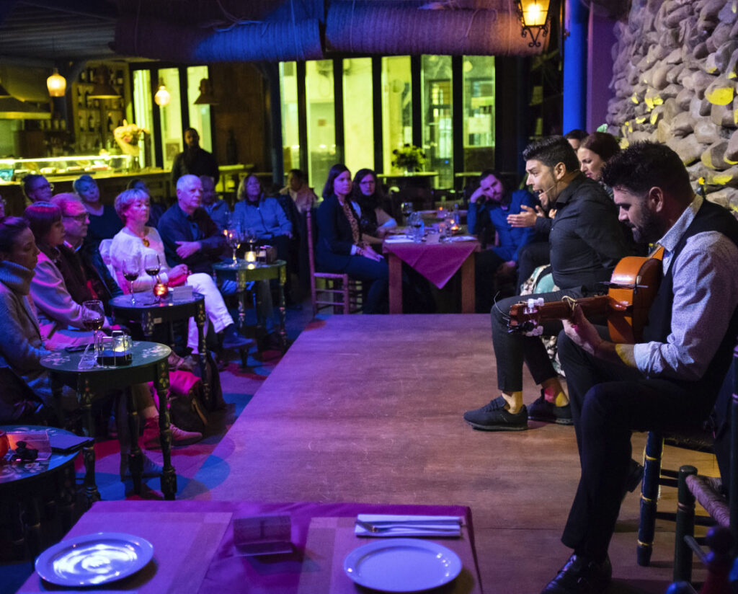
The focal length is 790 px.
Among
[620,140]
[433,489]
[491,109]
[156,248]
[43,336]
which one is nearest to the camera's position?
[433,489]

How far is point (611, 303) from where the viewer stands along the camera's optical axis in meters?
2.60

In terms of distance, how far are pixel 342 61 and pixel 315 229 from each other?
26.6 feet

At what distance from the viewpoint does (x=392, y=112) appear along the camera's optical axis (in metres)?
13.8

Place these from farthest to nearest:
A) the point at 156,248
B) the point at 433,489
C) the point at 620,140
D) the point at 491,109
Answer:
the point at 491,109
the point at 620,140
the point at 156,248
the point at 433,489

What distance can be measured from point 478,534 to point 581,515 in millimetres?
502

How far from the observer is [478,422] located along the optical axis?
357cm

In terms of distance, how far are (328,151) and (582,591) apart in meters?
12.4

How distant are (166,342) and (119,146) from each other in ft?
38.4

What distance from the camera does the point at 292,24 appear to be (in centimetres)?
773

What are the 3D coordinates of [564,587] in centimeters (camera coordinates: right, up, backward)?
(54, -80, -218)

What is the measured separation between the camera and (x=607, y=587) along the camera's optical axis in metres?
2.26

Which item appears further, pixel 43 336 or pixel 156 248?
pixel 156 248

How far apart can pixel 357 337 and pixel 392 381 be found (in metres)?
1.04

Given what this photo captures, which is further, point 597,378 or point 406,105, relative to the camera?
point 406,105

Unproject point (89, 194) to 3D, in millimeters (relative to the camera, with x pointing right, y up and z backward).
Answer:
(-2107, 767, -5953)

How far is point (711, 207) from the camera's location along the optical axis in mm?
2338

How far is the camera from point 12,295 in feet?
10.3

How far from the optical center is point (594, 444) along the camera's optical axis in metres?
2.22

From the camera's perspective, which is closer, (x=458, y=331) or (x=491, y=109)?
(x=458, y=331)

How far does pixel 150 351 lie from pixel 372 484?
3.38ft

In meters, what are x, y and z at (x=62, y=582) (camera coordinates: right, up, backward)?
(-0.55, -0.51, -1.41)

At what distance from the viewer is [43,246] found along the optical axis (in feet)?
12.7
